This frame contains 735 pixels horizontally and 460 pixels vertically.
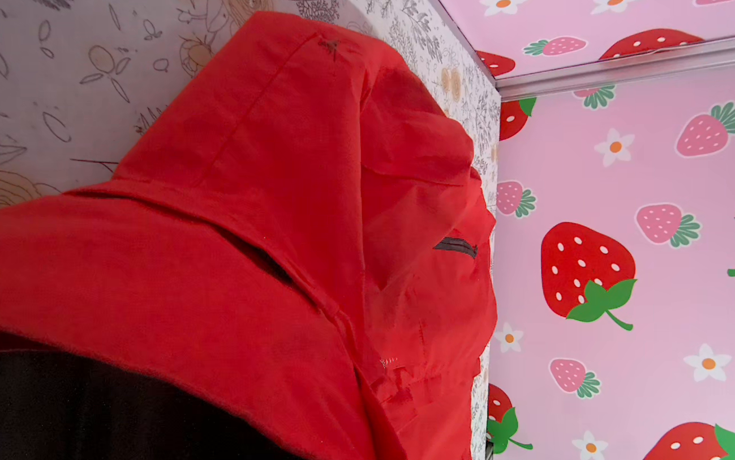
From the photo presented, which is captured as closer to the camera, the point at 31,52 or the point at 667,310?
the point at 31,52

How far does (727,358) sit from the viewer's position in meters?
0.576

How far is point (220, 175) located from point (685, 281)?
762 millimetres

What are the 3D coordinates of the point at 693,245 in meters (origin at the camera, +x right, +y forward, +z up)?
(0.554, 0.609, -0.025)

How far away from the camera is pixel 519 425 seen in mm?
762

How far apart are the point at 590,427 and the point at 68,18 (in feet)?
2.887

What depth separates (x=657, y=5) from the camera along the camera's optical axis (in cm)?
51.3

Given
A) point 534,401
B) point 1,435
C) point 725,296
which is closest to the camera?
point 1,435

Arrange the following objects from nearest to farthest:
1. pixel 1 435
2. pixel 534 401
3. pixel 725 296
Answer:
pixel 1 435
pixel 725 296
pixel 534 401

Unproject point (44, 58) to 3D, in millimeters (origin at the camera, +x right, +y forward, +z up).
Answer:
(-116, 152, 57)

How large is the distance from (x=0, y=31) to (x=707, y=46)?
0.822 m

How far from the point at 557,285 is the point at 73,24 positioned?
0.768 meters

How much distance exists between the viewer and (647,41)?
599mm

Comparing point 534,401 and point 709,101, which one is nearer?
point 709,101

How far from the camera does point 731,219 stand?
1.913 feet

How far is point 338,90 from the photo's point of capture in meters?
0.200

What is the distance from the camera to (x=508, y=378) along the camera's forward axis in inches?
30.56

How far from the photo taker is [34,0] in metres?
0.151

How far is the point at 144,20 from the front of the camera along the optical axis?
183 mm

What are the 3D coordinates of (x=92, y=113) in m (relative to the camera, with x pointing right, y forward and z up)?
(-0.109, 0.164, 0.042)

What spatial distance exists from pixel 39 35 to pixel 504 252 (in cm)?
75.8

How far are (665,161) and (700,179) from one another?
59 mm

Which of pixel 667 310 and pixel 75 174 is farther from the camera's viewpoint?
pixel 667 310
